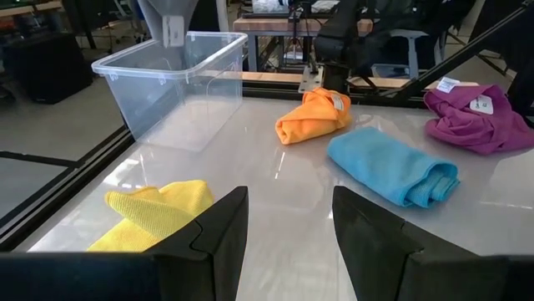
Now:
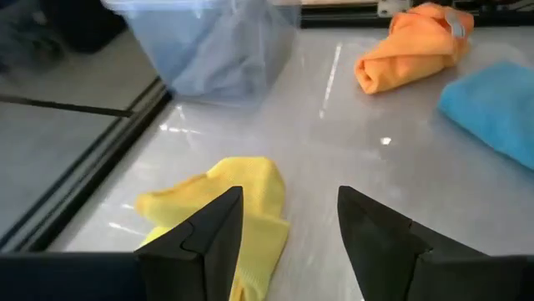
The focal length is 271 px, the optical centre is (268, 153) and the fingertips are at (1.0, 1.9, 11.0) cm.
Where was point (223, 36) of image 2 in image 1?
[179, 99]
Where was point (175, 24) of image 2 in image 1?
[144, 88]
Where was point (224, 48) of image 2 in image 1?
[179, 107]
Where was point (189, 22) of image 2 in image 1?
[155, 87]
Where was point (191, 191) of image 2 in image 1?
[145, 196]
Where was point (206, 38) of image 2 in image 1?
[166, 99]
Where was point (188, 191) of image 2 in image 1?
[143, 195]
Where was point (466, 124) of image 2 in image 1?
[342, 164]
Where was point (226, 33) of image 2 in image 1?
[181, 97]
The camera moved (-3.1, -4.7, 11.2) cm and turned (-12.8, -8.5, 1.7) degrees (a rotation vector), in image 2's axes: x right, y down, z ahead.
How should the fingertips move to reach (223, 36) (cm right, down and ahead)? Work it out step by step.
Match in image 1: (179, 99)
Lens distortion: small
Without the rotation = (179, 99) rotated by (12.8, 8.5, -1.7) degrees = (215, 38)
Disparity in x = 215 - 223 = -8 px, too small to triangulate
Depth by eye: about 28.8 cm
Right of the camera = (x - centre x) * depth / focal length = (223 - 268) * 28.8 / 271 = -4.8 cm
Down from the camera = (y - centre y) * depth / focal length = (36 - 153) * 28.8 / 271 = -12.4 cm
Offset = (right, down, depth) - fingertips = (-4.8, -12.4, 28.8) - (1.0, 1.9, 11.0) = (-5.8, -14.3, 17.8) cm
Would the fingertips close on that exact spot? no
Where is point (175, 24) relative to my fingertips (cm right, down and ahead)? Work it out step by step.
Match in image 1: (144, 88)
Lens distortion: small
Without the rotation = (144, 88) rotated by (12.8, 8.5, -1.7) degrees = (180, 28)
Disparity in x = 180 - 175 = 5 px, too small to triangulate
Depth by eye: about 29.1 cm
Right of the camera = (x - centre x) * depth / focal length = (175 - 268) * 29.1 / 271 = -10.0 cm
Down from the camera = (y - centre y) * depth / focal length = (24 - 153) * 29.1 / 271 = -13.9 cm
Offset = (right, down, depth) - fingertips = (-10.0, -13.9, 29.1) - (1.0, 1.9, 11.0) = (-11.0, -15.8, 18.1) cm
Would the fingertips close on that exact spot? no
